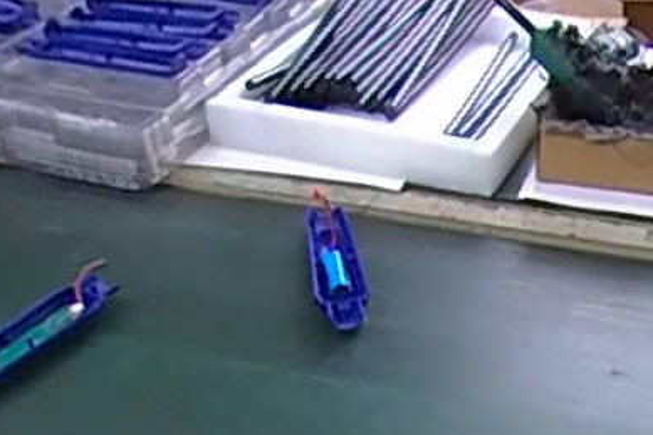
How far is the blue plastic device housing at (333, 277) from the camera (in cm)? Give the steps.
Endpoints: (320, 207), (348, 332)
Physical size ~ 10.1 cm
Size in the image = sqrt((348 - 320)**2 + (332 - 207)**2) = 128 px
Focal length ~ 1070 px
Distance = focal length * physical size / size in the image = 1070 * 10.1 / 128 = 84.4 cm
